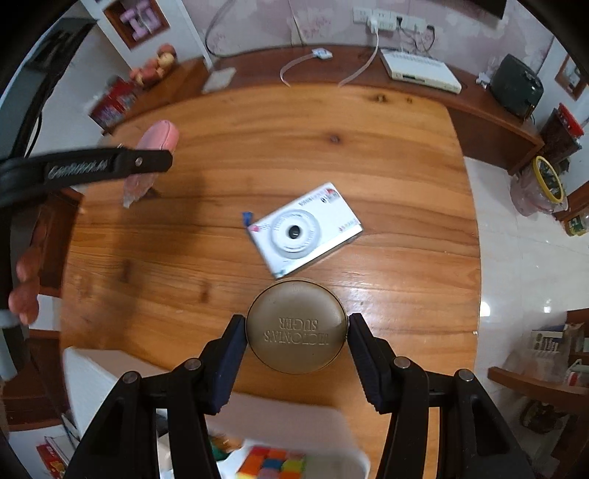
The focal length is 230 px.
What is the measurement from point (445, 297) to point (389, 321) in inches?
2.44

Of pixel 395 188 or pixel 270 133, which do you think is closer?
pixel 395 188

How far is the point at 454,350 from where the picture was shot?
0.554ft

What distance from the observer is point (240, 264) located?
8.39 inches

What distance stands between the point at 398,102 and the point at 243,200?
0.823 ft

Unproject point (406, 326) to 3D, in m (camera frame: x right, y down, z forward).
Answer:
(0.097, 0.059, 0.182)

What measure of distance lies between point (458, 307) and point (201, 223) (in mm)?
279

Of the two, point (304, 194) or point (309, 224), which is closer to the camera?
point (309, 224)

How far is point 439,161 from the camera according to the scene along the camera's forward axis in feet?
0.694

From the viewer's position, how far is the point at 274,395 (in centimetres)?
18.3

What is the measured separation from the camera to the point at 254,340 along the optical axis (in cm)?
10.7

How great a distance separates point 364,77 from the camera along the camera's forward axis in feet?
2.008

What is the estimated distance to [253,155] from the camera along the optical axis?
240 mm

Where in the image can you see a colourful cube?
(272, 462)

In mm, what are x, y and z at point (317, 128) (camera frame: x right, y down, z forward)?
(23, -158, 239)

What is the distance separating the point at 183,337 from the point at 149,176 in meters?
0.158

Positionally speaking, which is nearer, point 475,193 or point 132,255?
point 132,255

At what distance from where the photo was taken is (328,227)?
189 mm
